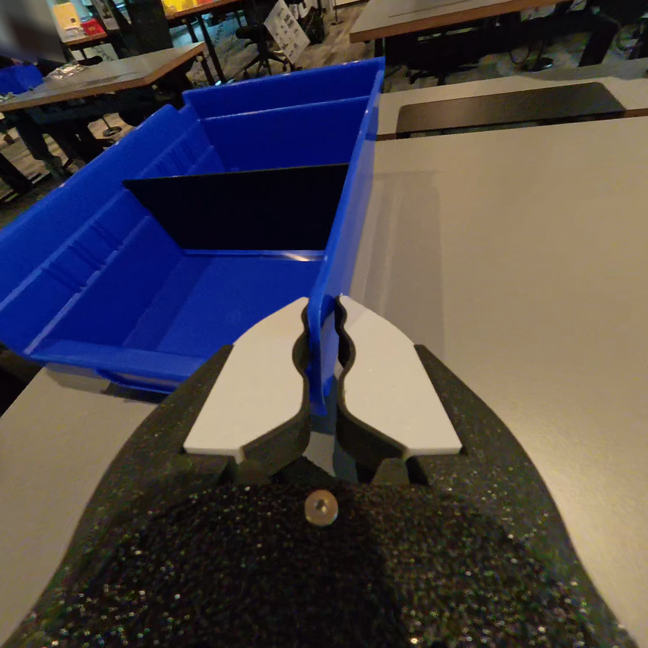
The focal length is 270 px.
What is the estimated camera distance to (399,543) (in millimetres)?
46

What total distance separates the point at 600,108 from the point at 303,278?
1.349ft

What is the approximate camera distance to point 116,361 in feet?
0.514

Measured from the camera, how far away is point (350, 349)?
96 millimetres

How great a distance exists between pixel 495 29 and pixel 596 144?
157.2cm

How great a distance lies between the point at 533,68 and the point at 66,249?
365.5 cm

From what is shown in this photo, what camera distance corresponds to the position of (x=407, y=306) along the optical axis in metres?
0.209

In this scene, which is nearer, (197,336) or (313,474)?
(313,474)

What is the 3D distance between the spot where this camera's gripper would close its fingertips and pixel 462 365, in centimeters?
10.2

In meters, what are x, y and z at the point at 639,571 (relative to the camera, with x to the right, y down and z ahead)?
(0.130, 0.103, 0.113)

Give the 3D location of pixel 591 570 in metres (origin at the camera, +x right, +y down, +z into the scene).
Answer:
(0.113, 0.104, 0.115)

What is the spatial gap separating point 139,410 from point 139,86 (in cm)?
208.8

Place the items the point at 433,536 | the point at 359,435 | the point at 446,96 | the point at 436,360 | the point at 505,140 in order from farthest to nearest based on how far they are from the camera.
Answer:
the point at 446,96 > the point at 505,140 > the point at 436,360 > the point at 359,435 > the point at 433,536

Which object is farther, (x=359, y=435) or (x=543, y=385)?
(x=543, y=385)

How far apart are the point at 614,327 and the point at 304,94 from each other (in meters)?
0.320

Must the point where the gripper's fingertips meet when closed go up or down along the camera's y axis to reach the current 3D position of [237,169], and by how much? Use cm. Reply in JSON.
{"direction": "up", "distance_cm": 18.3}

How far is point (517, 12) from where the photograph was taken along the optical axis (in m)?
1.176

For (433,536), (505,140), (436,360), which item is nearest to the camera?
(433,536)

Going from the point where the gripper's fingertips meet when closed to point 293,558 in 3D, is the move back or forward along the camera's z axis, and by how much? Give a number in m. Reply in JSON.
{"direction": "back", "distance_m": 0.100}

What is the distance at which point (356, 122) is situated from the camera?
0.273 meters

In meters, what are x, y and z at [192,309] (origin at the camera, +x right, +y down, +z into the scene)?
(-0.120, -0.013, 0.247)

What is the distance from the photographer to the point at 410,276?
22.5 centimetres

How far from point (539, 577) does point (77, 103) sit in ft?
9.277

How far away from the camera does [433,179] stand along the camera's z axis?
0.298 metres

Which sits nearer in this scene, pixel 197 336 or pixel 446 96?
pixel 197 336

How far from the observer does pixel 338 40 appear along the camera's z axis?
162.86 inches

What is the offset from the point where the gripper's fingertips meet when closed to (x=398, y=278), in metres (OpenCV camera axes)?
(0.063, -0.028, 0.083)
